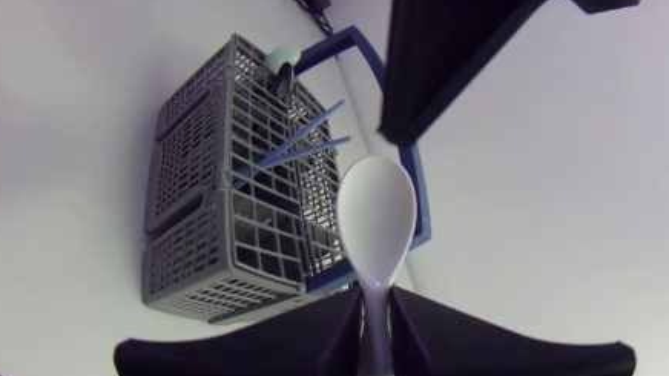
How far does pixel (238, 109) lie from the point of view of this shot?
24.7 cm

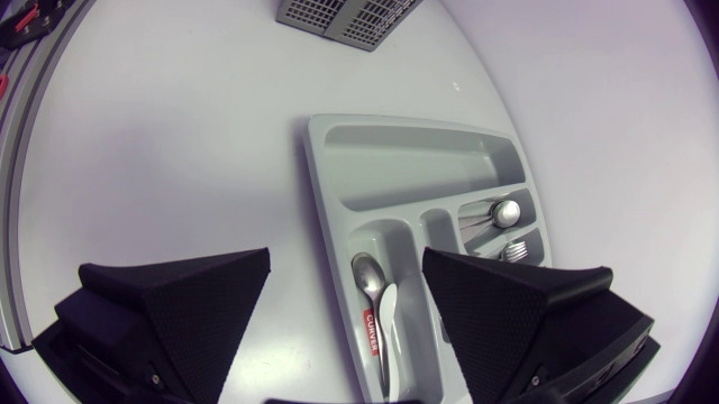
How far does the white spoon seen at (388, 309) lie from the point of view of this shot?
19.9 cm

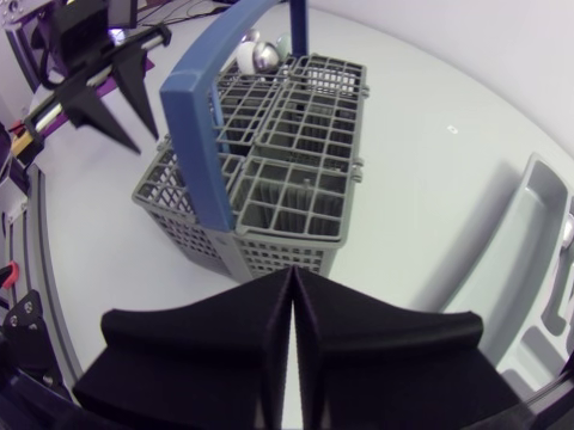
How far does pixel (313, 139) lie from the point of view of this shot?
18.5 cm

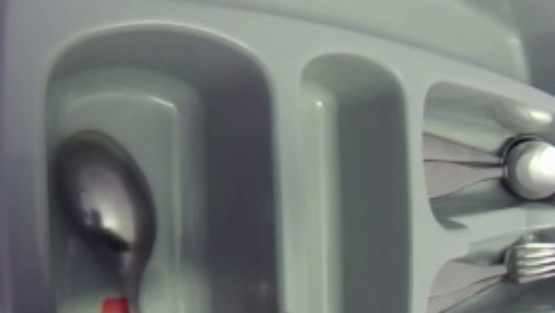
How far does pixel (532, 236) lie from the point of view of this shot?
28.1 cm

